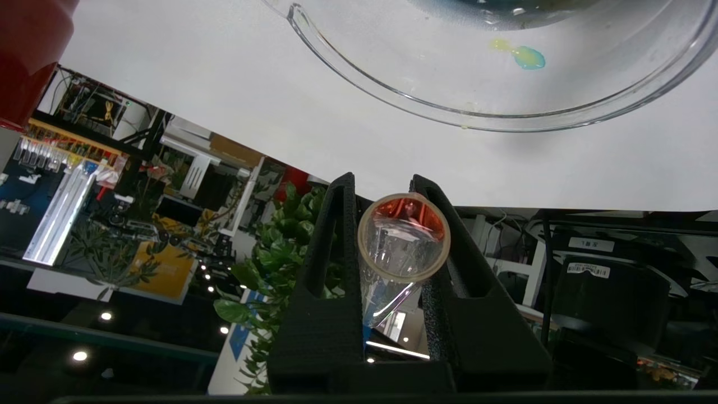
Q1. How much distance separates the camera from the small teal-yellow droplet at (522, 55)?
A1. 134 mm

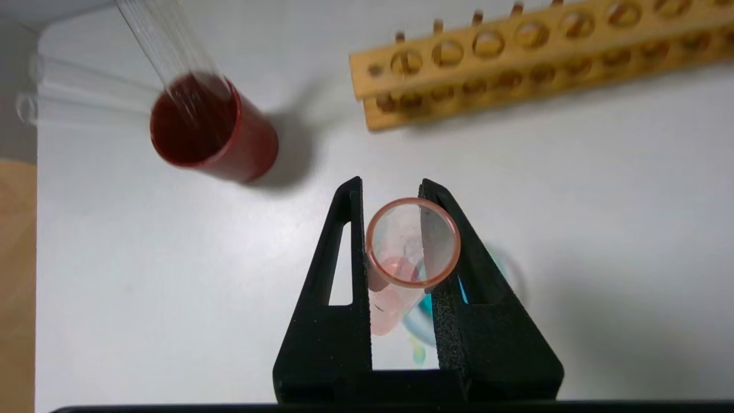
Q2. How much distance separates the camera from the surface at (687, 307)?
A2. 292 mm

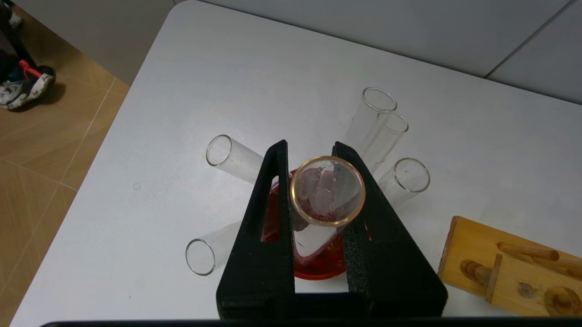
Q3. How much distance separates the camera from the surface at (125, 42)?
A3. 607 mm

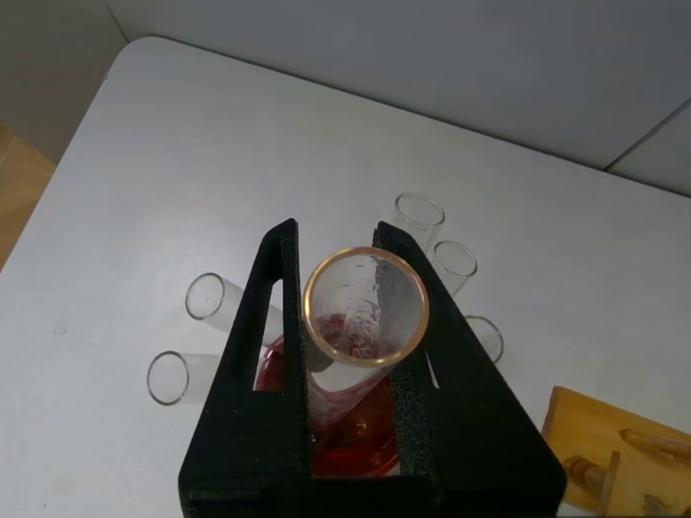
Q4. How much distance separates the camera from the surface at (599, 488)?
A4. 294 mm

